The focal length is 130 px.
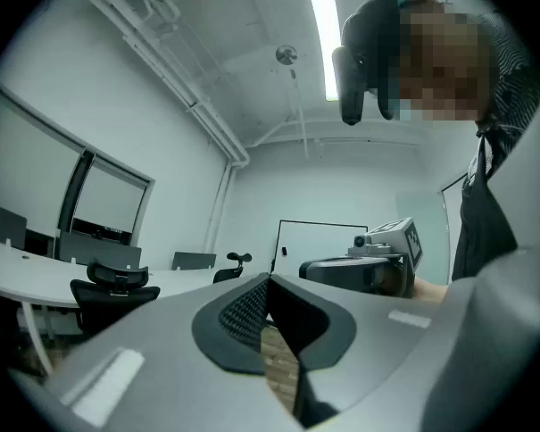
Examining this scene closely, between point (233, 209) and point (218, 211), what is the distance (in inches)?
11.67

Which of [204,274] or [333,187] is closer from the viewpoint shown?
[204,274]

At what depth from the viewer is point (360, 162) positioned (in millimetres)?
2131

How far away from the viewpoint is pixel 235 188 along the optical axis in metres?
2.638

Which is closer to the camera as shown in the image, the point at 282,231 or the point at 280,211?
the point at 282,231

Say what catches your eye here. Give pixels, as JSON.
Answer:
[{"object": "table", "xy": [27, 274]}, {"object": "black chair", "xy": [116, 292]}]

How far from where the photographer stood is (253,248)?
2.209 m

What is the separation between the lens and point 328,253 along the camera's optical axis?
1689mm

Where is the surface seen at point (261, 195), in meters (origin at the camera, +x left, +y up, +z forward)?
(0.148, 0.370, 2.439)

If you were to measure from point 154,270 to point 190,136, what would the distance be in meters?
1.903

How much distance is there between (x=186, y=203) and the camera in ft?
5.727

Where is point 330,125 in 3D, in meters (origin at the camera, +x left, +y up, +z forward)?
(-1.164, 1.708, 2.119)

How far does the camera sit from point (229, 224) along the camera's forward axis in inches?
95.90

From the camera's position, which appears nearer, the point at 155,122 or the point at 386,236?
the point at 386,236

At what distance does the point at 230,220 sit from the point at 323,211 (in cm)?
164.7

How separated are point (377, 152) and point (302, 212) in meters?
1.998

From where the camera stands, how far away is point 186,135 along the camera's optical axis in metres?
1.554

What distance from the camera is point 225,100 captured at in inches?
74.24
